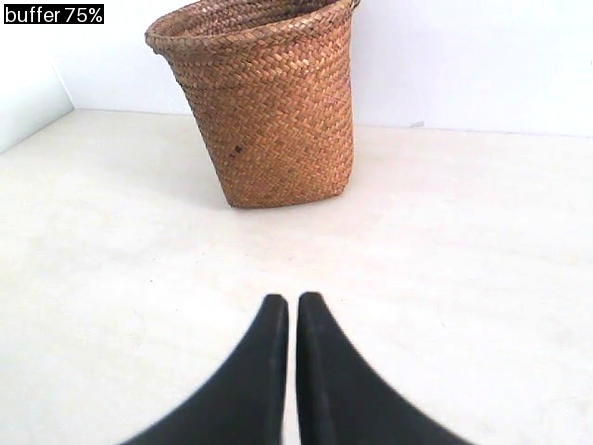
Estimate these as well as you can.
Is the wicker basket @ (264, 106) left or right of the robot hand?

To bring the tool in line with the wicker basket @ (264, 106), nudge it left.

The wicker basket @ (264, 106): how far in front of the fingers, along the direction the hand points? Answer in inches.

The axial distance from the jaws to the wicker basket @ (264, 106) is 16.1 in.

